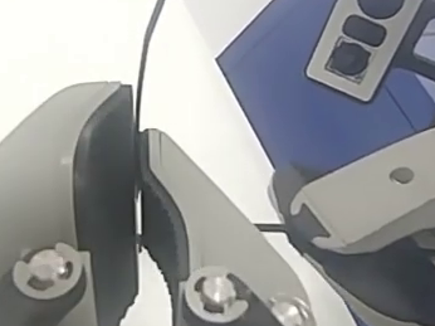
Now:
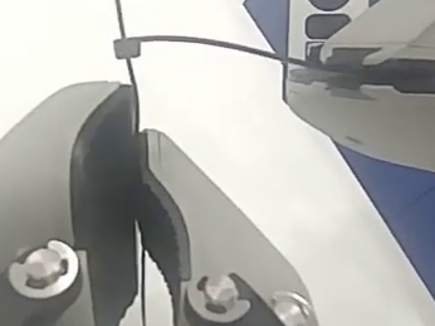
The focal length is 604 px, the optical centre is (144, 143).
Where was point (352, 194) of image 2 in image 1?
hidden
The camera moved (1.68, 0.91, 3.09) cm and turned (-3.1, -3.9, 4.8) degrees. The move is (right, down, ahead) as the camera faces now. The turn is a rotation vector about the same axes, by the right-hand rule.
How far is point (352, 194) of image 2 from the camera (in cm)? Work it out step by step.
In image 1: hidden, so can't triangulate
Estimated depth ~ 50.1 cm
